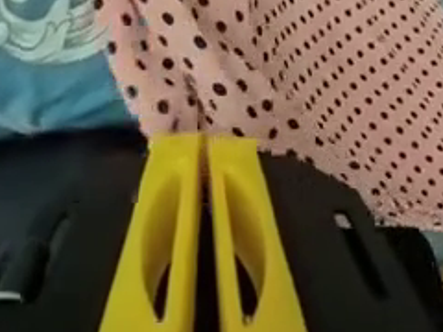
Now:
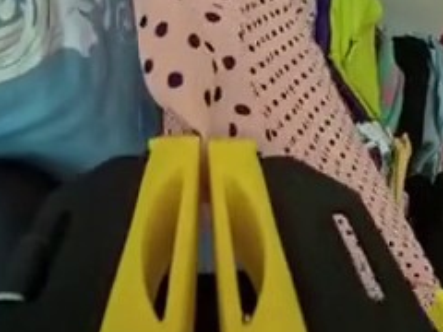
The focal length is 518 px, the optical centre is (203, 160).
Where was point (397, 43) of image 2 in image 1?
out of view
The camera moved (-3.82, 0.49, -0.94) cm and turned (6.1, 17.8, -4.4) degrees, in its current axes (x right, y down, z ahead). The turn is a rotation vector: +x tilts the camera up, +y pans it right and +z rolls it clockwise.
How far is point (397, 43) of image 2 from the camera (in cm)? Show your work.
Same point in image 1: out of view, so can't triangulate
Estimated depth ~ 175.1 cm
